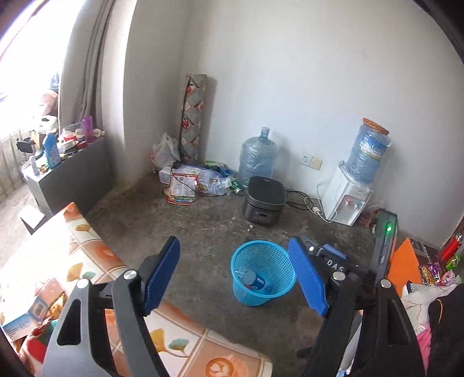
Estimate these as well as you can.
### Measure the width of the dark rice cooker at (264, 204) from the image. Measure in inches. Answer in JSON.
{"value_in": 9.0}

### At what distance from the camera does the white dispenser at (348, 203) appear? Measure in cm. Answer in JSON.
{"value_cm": 111.8}

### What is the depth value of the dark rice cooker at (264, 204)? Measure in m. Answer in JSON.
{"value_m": 0.973}

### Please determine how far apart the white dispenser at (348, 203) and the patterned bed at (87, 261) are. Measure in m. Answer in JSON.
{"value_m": 1.436}

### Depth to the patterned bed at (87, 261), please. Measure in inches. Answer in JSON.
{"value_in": 9.5}

